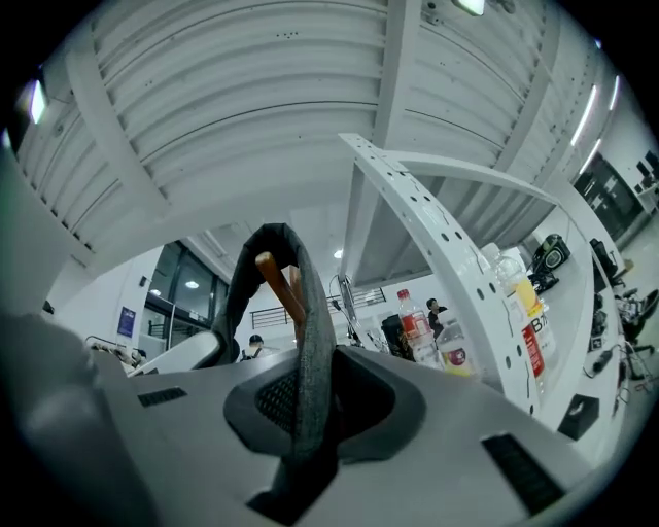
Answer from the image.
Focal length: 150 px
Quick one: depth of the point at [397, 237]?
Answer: 0.459 meters
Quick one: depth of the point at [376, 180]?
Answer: 0.198 meters
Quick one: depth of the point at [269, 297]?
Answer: 5.757 meters
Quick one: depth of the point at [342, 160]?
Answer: 1.139 meters
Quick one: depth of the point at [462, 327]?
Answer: 0.100 meters
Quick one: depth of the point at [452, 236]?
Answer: 0.122 meters
